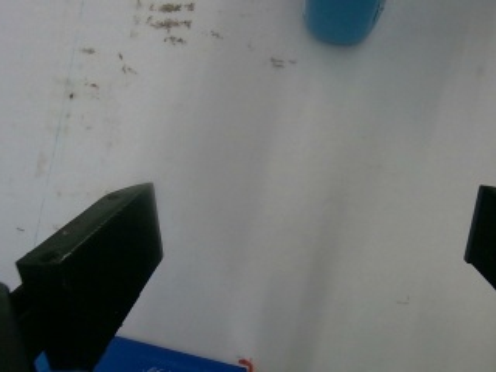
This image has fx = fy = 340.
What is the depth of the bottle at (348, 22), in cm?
19.7
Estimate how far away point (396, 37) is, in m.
0.208
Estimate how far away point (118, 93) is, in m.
0.218
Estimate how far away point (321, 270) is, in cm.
20.5
